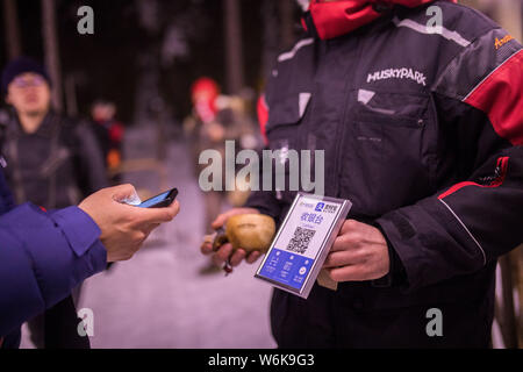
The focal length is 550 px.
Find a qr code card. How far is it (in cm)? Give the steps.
Location: (303, 242)
Endpoints: (277, 285), (330, 198)
Apparent size = sqrt((330 - 277)**2 + (285 - 198)**2) = 102 px
True size ~ 19.9 cm
Distance from the camera = focal length * true size / apparent size = 550 * 19.9 / 102 = 107.3 cm
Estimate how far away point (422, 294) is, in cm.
123.6
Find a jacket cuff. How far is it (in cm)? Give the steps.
Location: (77, 228)
Endpoints: (59, 209), (92, 244)
Apparent size = sqrt((92 - 59)**2 + (244 - 209)**2) = 48 px
True size ~ 8.7 cm
Distance from the camera = focal length * true size / apparent size = 550 * 8.7 / 48 = 99.7 cm
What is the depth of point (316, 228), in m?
1.084
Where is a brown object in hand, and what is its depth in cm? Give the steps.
Location: (248, 233)
Endpoints: (214, 240), (274, 229)
Apparent size = sqrt((274 - 214)**2 + (240 - 229)**2) = 61 px
True size ~ 14.1 cm
Distance from the camera = focal length * true size / apparent size = 550 * 14.1 / 61 = 127.1 cm
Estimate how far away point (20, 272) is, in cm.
94.0
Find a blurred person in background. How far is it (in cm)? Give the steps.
Location: (214, 135)
Endpoints: (212, 79), (216, 270)
Apparent size = sqrt((216 - 212)**2 + (270 - 79)**2) = 191 px
True size ~ 146.3 cm
Distance from the camera = focal length * true size / apparent size = 550 * 146.3 / 191 = 421.3 cm
